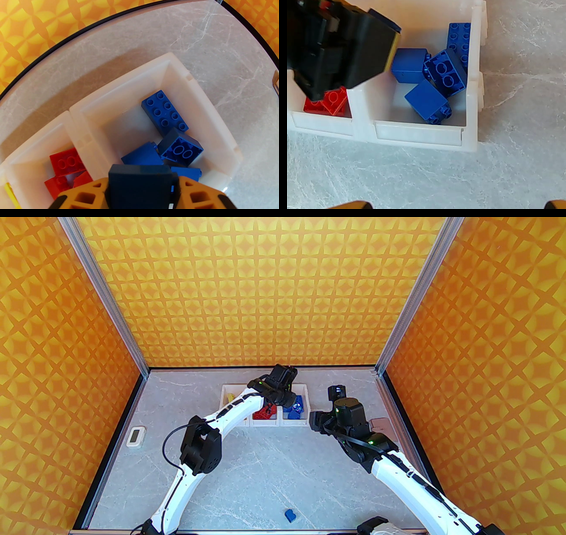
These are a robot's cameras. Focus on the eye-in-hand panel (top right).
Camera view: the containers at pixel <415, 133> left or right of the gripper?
Pretty sure it's left.

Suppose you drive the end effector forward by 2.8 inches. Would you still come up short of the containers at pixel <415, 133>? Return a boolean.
true

